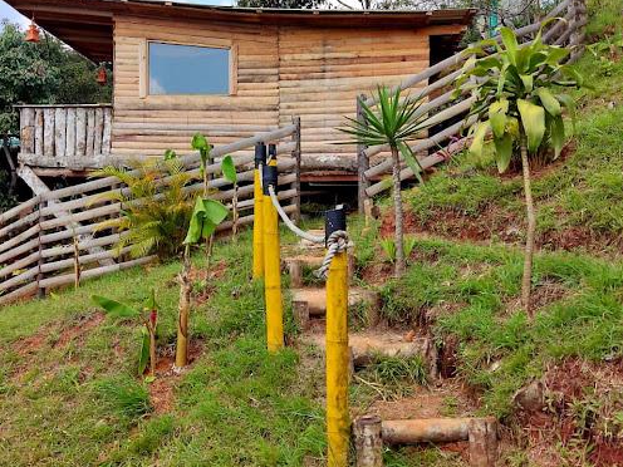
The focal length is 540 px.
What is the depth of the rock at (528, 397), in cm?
287.0
